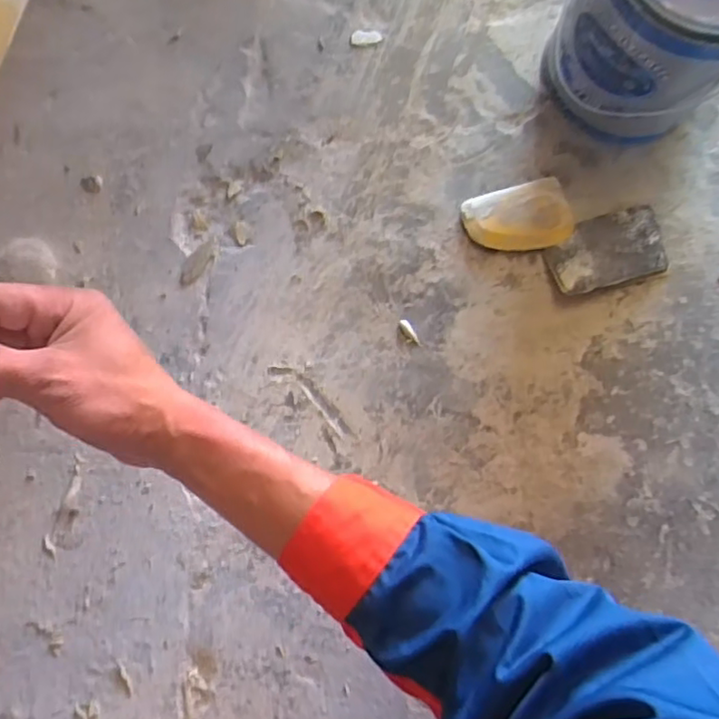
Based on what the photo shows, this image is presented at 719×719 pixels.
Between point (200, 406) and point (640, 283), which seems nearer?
point (200, 406)

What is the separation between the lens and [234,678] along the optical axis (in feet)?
1.784

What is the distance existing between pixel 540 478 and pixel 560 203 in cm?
25.9

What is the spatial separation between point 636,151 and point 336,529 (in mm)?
482

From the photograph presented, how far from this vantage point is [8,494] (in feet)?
1.816

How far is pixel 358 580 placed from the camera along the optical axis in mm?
344

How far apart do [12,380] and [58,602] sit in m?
0.320

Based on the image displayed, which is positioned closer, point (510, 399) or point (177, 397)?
point (177, 397)

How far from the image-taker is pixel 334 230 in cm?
59.8

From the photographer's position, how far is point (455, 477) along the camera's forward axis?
572mm

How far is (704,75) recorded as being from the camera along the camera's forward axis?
519 millimetres

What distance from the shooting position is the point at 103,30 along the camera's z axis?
24.41 inches

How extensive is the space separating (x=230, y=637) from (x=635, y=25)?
609 mm

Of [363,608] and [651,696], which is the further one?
[363,608]

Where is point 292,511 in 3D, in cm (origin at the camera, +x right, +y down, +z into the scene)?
(-3.7, 8.4, 35.3)

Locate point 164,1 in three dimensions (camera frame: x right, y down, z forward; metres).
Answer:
(-0.192, -0.353, 0.626)

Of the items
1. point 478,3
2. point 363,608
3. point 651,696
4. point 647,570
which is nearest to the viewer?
point 651,696

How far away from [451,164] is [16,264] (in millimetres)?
414

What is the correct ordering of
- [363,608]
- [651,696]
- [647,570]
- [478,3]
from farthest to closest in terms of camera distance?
[478,3] → [647,570] → [363,608] → [651,696]

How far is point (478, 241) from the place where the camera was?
59.5 cm

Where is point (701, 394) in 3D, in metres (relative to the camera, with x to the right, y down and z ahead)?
(0.317, 0.032, 0.589)

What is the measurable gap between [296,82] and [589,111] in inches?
11.03

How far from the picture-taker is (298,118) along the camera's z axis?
615 millimetres
